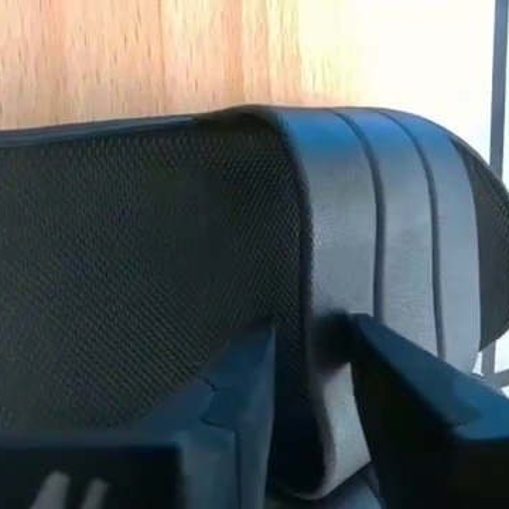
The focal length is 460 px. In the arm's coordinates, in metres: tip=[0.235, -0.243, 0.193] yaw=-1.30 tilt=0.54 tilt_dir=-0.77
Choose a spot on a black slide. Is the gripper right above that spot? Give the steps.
Black slide: at (54, 260)
Spot straight below the gripper: (318, 333)
Error right in the picture ≈ -0.056 m
Error up in the picture ≈ 0.016 m
Picture right, in the arm's axes = (cos(yaw), sin(yaw)) = (cos(-1.30), sin(-1.30)) = (0.267, -0.964)
Picture up, in the arm's axes = (-sin(yaw), cos(yaw)) = (0.964, 0.267)
Move = error right × picture right + error up × picture up = -0.056 × (0.267, -0.964) + 0.016 × (0.964, 0.267) = (0.000, 0.058) m
Target = tip + move = (0.235, -0.243) + (0.000, 0.058) = (0.235, -0.185) m
Length of the move = √(0.000² + 0.058²) = 0.058 m
Lined up (within 0.02 m)? 0.058 ≥ 0.02, so no
